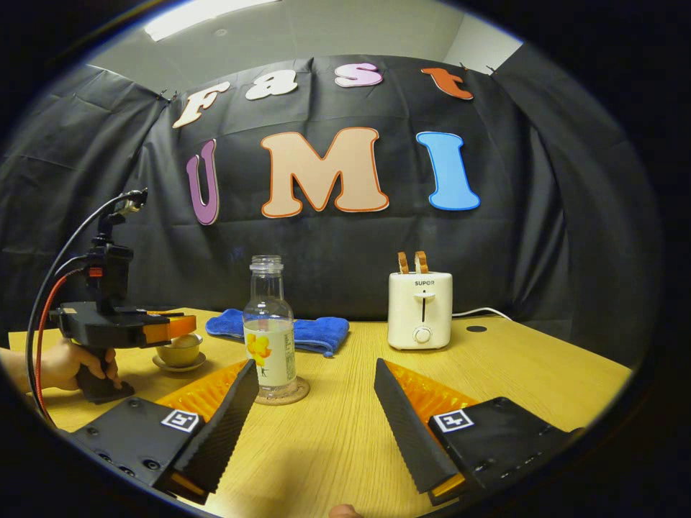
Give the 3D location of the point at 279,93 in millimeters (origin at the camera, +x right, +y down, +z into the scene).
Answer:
(-229, -728, 639)

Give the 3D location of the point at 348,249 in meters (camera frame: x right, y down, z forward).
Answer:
(0.009, -0.030, 0.622)

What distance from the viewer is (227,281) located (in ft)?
2.26

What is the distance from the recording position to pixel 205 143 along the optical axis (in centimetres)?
66.8

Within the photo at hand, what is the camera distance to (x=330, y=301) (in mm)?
644

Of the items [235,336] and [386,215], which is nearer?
[235,336]

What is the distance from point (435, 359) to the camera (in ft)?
1.17

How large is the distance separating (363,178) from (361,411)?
60.0cm

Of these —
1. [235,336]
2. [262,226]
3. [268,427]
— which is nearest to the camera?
[268,427]

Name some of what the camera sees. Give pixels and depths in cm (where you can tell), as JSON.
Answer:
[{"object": "white toaster", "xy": [420, 309], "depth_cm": 39.1}, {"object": "beige teacup", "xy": [180, 350], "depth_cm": 25.1}, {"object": "round cork coaster", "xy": [301, 390], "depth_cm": 26.5}, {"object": "clear plastic water bottle", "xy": [268, 328]}]

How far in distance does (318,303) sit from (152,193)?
0.86 m

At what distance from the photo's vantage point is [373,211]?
1.991 ft

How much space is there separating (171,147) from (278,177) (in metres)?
0.62

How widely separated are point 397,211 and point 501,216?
32.4 cm

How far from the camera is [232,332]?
440 millimetres

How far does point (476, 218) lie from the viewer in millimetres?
570

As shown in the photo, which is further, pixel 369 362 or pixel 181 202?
pixel 181 202

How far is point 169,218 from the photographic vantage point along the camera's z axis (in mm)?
679
